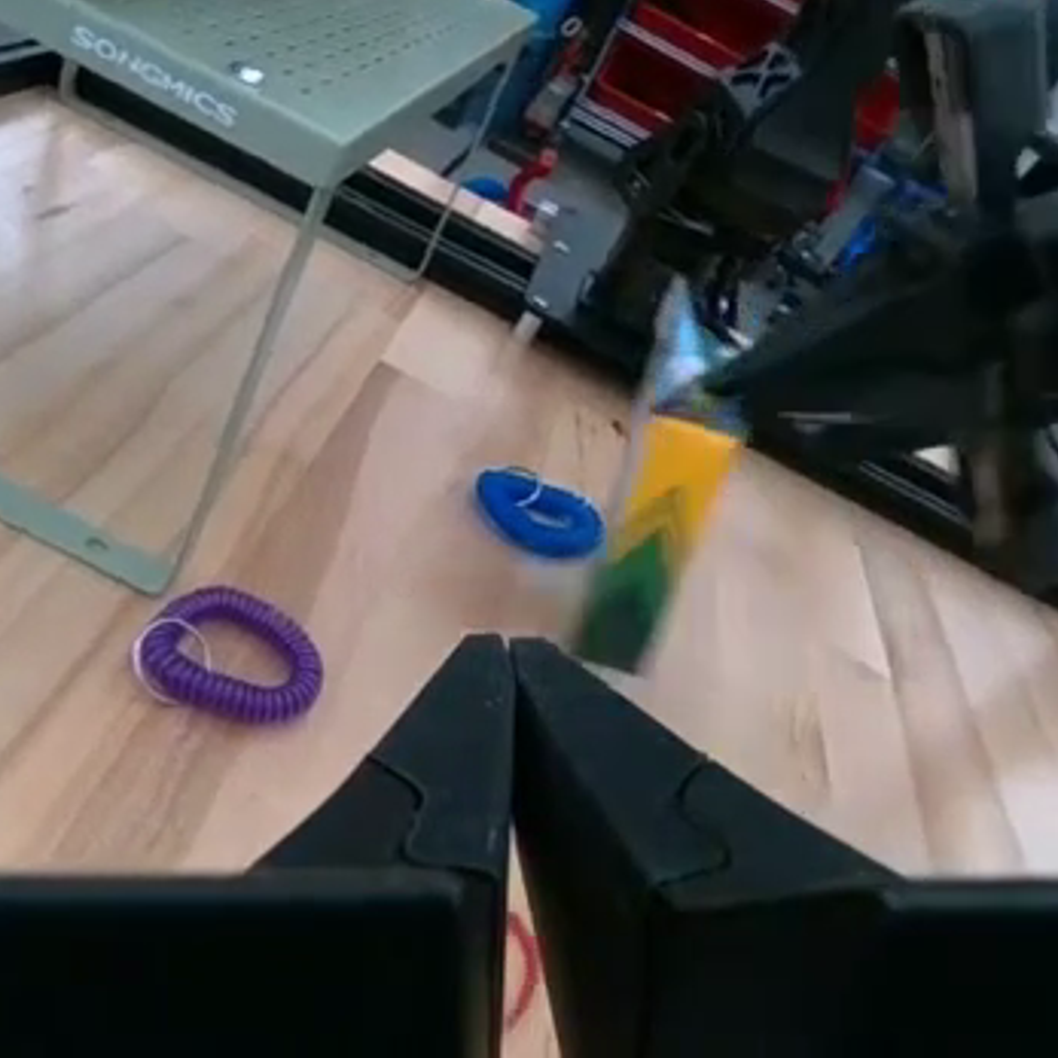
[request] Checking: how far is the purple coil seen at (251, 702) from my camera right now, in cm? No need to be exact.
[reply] 28 cm
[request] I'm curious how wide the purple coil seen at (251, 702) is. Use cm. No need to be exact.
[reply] 5 cm
